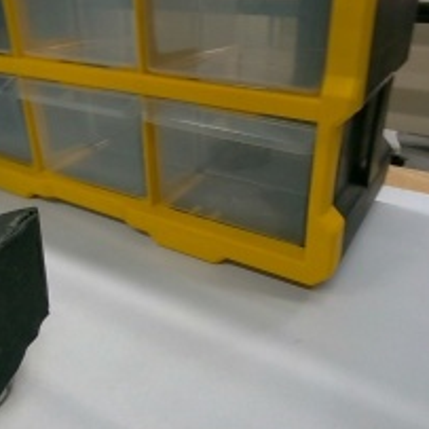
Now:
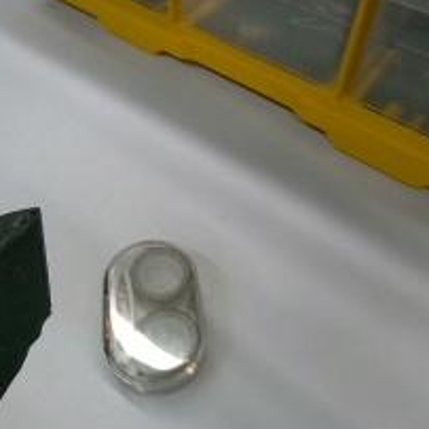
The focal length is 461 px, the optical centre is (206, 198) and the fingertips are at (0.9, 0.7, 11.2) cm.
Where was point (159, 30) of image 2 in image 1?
[27, 177]
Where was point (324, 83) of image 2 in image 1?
[143, 197]
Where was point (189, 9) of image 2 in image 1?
[52, 162]
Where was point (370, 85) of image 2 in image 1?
[181, 196]
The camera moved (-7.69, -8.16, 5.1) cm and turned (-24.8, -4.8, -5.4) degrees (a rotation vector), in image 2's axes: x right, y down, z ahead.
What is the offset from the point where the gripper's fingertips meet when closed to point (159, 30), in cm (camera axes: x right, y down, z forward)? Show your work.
Same point in image 1: (27, 177)
Lens distortion: small
Corrected for the turn = (27, 177) rotated by (24.8, 4.8, 5.4) degrees = (64, -55)
Disparity in x = 64 - 159 = -95 px
Pixels from centre = 64 - 206 = -142 px
Depth = (focal length · move right - pixels from centre · move ahead) / disparity = (461 · (-7.69) - (-142) · 5.1) / (-95) = (-3545.09 - (-724.2)) / (-95) = -2820.89 / (-95) = 29.7 cm
Right of the camera = (x - centre x) · depth / focal length = (159 - 206) · 29.7 / 461 = -3.0 cm
Down from the camera = (y - centre y) · depth / focal length = (30 - 198) · 29.7 / 461 = -10.8 cm
From the fingertips = (right, down, depth) - fingertips = (-3.0, -10.8, 29.7) - (0.9, 0.7, 11.2) = (-3.9, -11.5, 18.5) cm
Between the fingers? no
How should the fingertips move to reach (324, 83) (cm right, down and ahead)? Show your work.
Same point in image 1: (143, 197)
Lens distortion: small
Corrected for the turn = (143, 197) rotated by (24.8, 4.8, 5.4) degrees = (189, -20)
Disparity in x = 189 - 324 = -135 px
Pixels from centre = 189 - 206 = -17 px
Depth = (focal length · move right - pixels from centre · move ahead) / disparity = (461 · (-7.69) - (-17) · 5.1) / (-135) = (-3545.09 - (-86.7)) / (-135) = -3458.39 / (-135) = 25.6 cm
Right of the camera = (x - centre x) · depth / focal length = (324 - 206) · 25.6 / 461 = 6.6 cm
Down from the camera = (y - centre y) · depth / focal length = (83 - 198) · 25.6 / 461 = -6.4 cm
From the fingertips = (right, down, depth) - fingertips = (6.6, -6.4, 25.6) - (0.9, 0.7, 11.2) = (5.7, -7.1, 14.4) cm
Between the fingers? no
